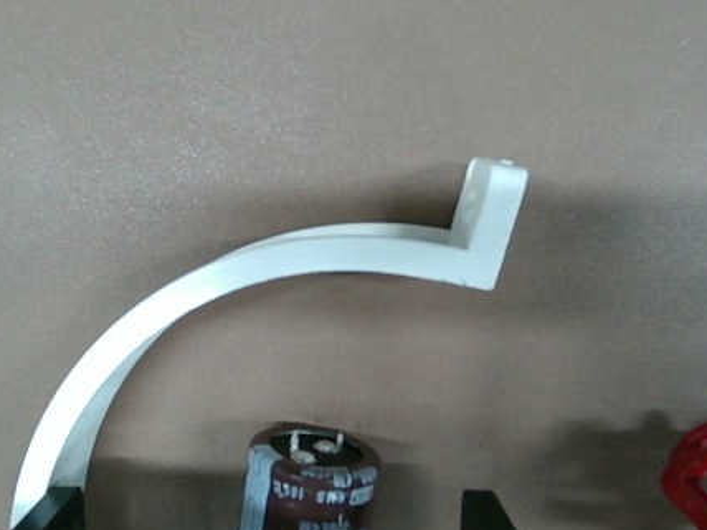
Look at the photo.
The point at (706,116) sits 15.4 centimetres from the camera.
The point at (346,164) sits 15.5 centimetres from the camera.
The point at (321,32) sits 15.2 centimetres from the camera.
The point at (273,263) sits 12.9 centimetres from the camera.
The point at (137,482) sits 16.1 centimetres from the camera.
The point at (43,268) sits 15.6 centimetres from the camera.
